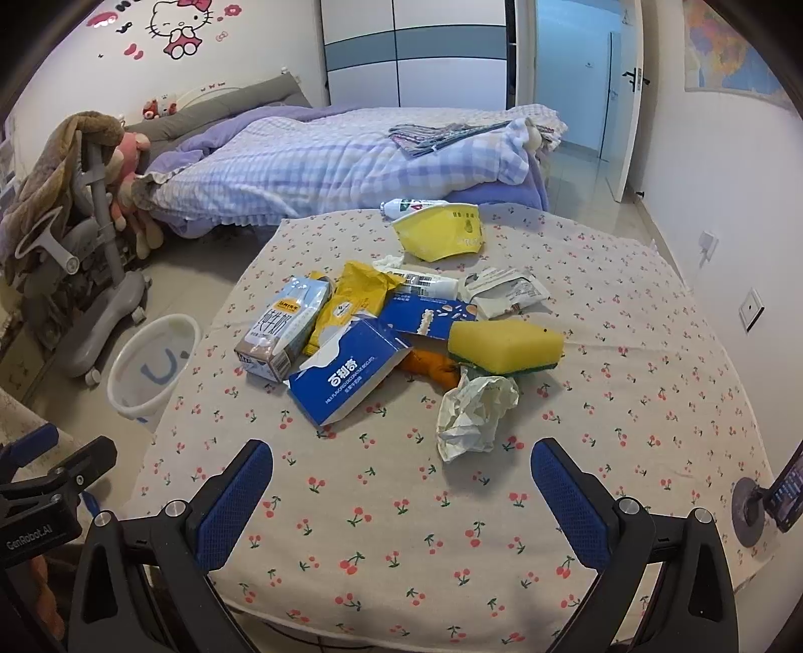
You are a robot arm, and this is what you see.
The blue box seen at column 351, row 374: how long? 10.6 centimetres.
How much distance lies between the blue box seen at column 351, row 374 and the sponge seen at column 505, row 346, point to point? 12.3 centimetres.
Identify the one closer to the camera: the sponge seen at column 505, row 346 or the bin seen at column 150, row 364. The sponge.
